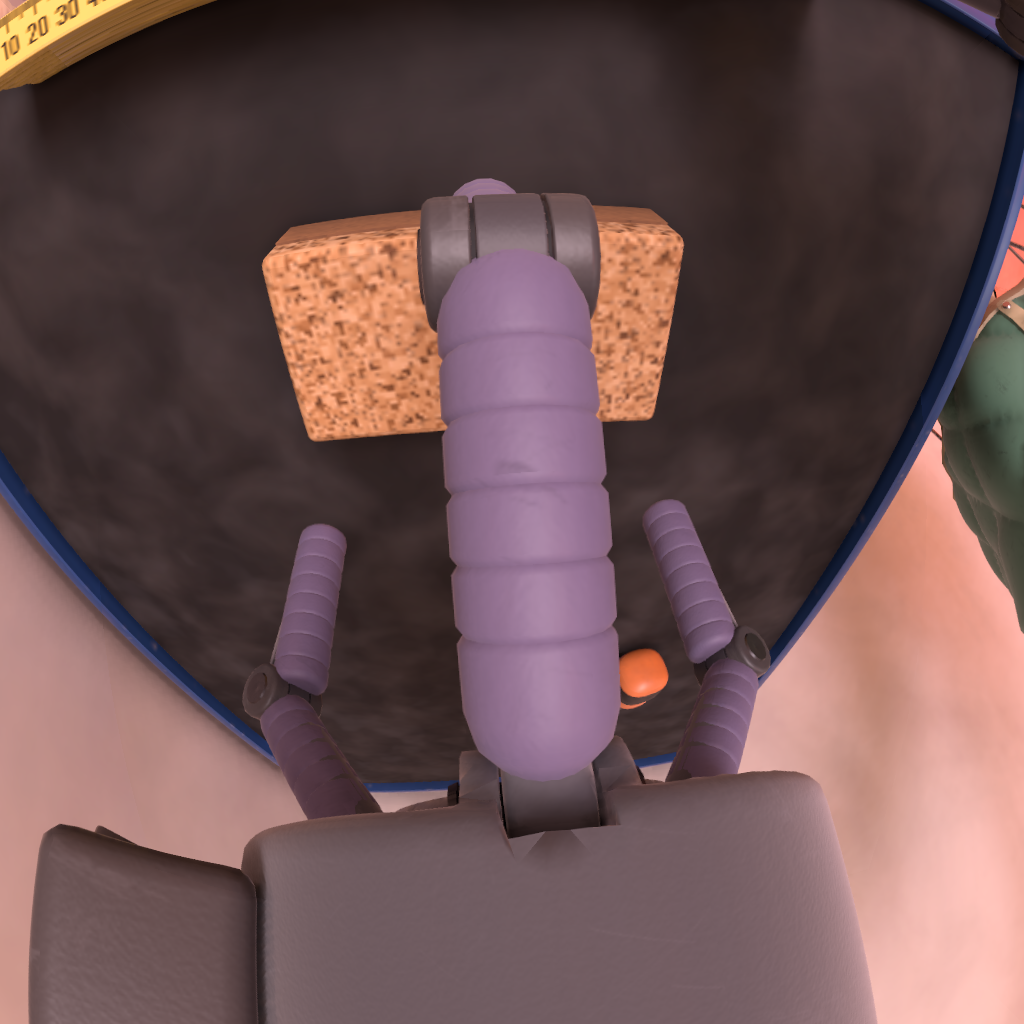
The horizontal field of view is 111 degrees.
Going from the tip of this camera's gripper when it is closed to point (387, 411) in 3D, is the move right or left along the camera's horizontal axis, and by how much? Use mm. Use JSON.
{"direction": "left", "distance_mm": 32}

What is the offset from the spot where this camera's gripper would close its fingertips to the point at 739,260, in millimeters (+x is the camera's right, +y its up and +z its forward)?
(81, 67, 21)

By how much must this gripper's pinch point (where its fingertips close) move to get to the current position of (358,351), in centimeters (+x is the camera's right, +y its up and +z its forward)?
(-3.7, 2.7, 0.5)

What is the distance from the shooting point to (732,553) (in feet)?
0.89

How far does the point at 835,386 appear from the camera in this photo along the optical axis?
0.19 metres

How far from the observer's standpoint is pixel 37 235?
109mm

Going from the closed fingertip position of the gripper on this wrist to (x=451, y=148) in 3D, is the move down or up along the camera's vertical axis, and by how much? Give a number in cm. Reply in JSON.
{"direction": "up", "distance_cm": 8.3}

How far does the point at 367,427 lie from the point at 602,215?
0.301 ft

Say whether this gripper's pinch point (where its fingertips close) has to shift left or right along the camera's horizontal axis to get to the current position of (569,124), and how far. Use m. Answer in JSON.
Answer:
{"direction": "right", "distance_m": 0.021}

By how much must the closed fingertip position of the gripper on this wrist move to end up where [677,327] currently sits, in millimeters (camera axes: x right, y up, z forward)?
(62, 47, 40)

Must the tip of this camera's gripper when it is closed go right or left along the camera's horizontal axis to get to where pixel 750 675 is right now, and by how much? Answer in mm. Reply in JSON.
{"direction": "right", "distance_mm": 61}

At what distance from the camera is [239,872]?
0.04 m

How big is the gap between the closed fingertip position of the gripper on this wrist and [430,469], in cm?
8.2

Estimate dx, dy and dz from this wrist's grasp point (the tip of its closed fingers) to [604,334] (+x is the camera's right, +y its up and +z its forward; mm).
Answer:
(31, 32, 9)

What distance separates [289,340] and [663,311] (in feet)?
0.34

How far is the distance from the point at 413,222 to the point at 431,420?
58 mm

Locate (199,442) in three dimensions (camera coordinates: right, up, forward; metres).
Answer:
(-0.124, 0.028, 0.183)

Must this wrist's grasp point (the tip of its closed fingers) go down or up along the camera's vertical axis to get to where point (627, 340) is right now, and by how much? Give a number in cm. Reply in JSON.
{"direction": "up", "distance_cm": 3.1}

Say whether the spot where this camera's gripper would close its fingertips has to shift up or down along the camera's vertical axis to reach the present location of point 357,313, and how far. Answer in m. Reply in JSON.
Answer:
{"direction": "up", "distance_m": 0.035}

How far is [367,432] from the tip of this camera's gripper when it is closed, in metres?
0.05
